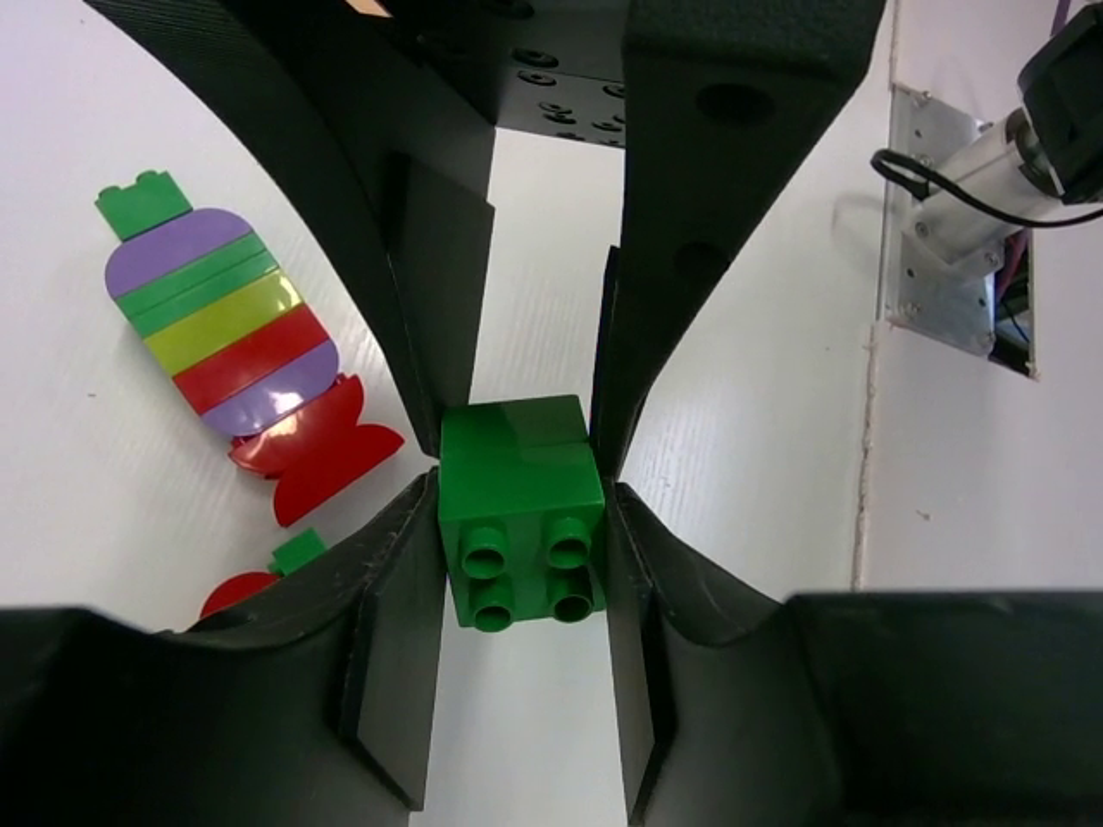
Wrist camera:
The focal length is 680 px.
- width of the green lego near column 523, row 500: 31 mm
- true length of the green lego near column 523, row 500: 48 mm
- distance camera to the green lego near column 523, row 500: 131 mm
